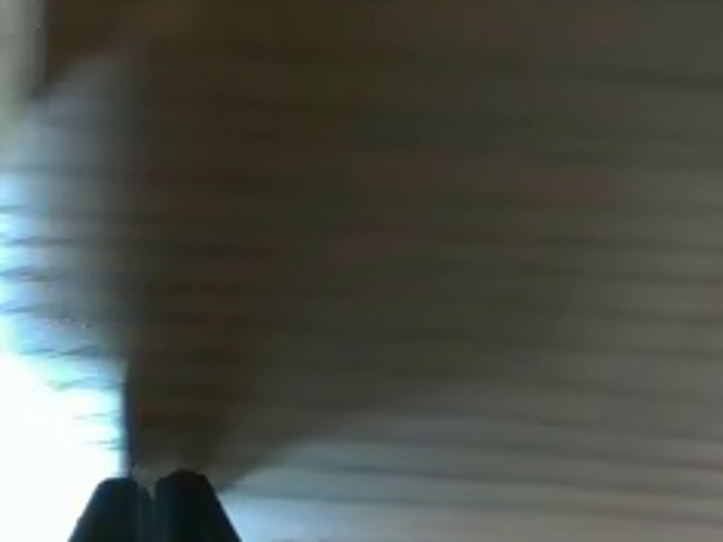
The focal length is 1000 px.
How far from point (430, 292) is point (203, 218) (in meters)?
0.02

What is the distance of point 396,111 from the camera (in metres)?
0.09

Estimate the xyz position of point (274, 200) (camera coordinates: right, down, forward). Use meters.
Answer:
(-0.008, -0.006, 0.089)

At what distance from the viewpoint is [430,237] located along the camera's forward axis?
0.09 meters

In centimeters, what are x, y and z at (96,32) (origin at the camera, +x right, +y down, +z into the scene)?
(-2.2, -2.0, 8.1)

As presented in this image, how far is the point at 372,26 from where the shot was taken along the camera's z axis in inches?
3.29

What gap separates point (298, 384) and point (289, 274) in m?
0.01

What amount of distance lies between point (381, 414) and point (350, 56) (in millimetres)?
35

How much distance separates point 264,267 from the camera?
0.302ft

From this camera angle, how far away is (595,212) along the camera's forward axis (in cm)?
9.3

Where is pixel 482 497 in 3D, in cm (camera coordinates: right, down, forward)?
(1.1, 2.2, 10.5)

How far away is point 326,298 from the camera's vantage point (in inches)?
3.70

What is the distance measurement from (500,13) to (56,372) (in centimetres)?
5.2

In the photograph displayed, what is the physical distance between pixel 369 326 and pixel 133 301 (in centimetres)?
2.2

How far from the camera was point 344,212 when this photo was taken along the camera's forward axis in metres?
0.09

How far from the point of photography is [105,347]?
0.308 ft

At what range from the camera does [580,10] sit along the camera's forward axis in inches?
3.35
